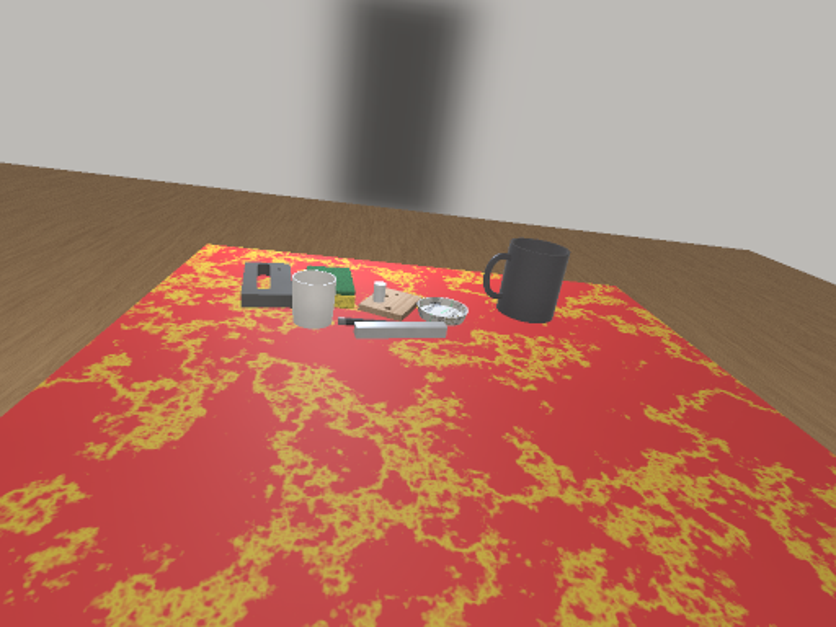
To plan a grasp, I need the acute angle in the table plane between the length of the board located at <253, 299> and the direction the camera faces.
19 degrees
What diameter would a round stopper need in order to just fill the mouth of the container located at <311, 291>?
2.0 inches
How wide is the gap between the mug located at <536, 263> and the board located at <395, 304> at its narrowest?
3.7 inches
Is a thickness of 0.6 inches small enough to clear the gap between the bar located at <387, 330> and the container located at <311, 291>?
Yes
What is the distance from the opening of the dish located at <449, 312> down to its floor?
0.4 inches
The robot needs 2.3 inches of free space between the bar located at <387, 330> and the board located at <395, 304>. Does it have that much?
No
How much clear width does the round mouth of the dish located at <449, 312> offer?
2.8 inches
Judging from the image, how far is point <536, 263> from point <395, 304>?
8.3 inches
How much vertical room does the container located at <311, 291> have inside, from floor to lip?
2.2 inches
